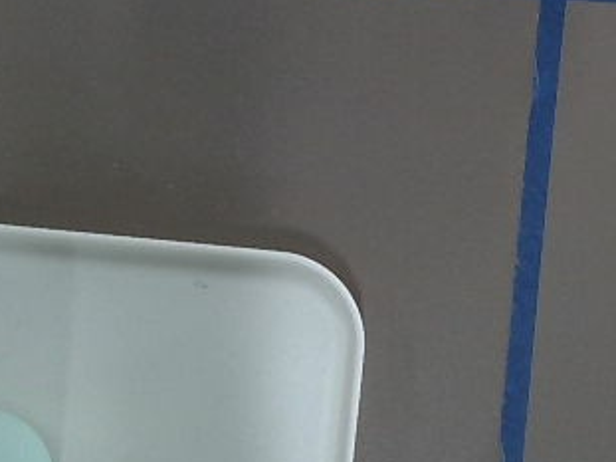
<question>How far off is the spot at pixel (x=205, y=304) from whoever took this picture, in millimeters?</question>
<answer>Approximately 362mm.</answer>
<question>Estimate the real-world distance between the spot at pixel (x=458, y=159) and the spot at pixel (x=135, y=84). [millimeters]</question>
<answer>Approximately 131mm.</answer>
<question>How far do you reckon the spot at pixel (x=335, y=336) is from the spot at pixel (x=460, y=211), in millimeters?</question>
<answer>Approximately 69mm.</answer>
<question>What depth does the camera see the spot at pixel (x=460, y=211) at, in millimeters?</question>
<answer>Approximately 360mm.</answer>
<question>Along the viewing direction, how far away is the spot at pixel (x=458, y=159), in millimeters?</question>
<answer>Approximately 358mm.</answer>
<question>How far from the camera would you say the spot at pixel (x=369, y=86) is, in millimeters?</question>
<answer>Approximately 356mm.</answer>
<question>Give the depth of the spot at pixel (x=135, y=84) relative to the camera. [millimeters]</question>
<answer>Approximately 358mm.</answer>
